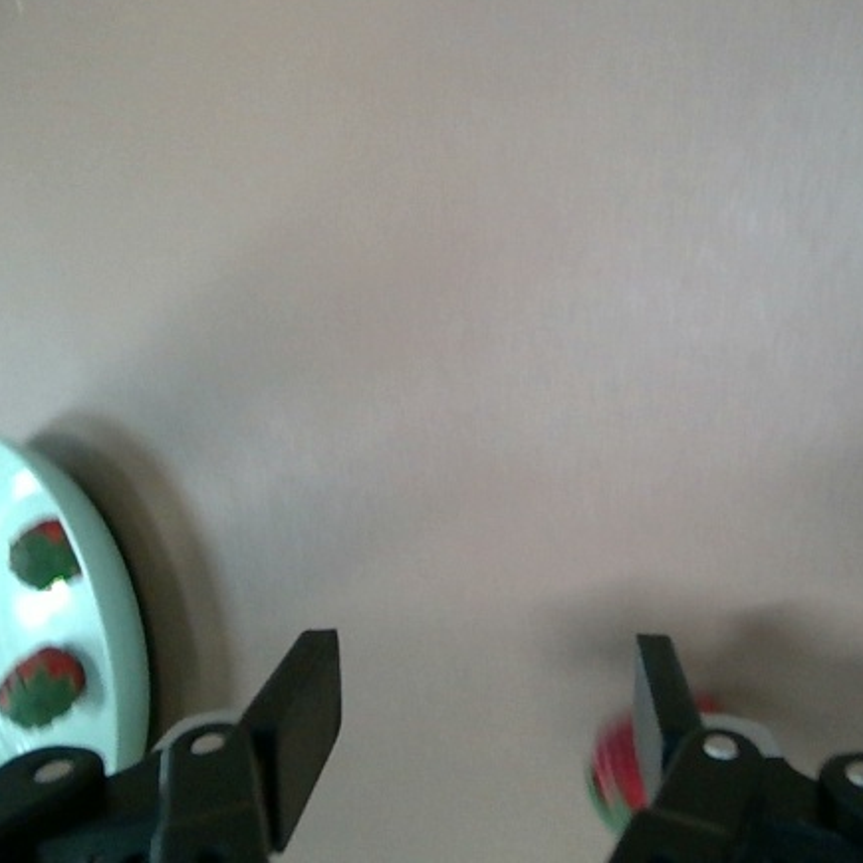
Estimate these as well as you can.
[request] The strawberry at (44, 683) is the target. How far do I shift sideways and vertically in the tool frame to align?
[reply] left 22.2 cm; down 10.1 cm
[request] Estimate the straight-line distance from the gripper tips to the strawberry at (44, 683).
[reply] roughly 30.8 cm
